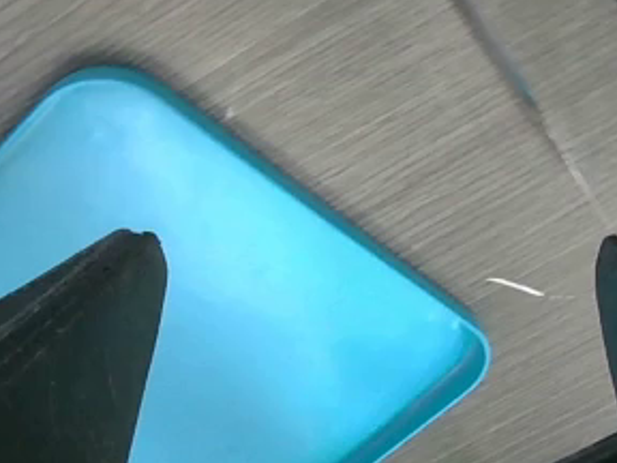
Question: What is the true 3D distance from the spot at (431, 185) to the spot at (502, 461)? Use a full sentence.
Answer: In the real scene, the spot at (431, 185) and the spot at (502, 461) are separated by 0.147 m, point to point.

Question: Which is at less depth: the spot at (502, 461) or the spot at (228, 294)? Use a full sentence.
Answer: In this photo, of the spot at (502, 461) and the spot at (228, 294), the one closer to the camera is the spot at (228, 294).

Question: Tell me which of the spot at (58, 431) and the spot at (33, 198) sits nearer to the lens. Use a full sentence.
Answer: Of the spot at (58, 431) and the spot at (33, 198), nearest the camera position is the spot at (58, 431).

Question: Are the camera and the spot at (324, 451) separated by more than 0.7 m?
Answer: nope

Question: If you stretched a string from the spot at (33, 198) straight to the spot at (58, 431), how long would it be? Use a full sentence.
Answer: The real-world distance between the spot at (33, 198) and the spot at (58, 431) is approximately 0.174 m.

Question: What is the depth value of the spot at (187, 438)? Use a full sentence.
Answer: Looking through the camera, the spot at (187, 438) is about 0.338 m away.

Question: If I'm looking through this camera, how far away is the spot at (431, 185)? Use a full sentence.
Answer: In camera coordinates, the spot at (431, 185) has a depth of 0.280 m.

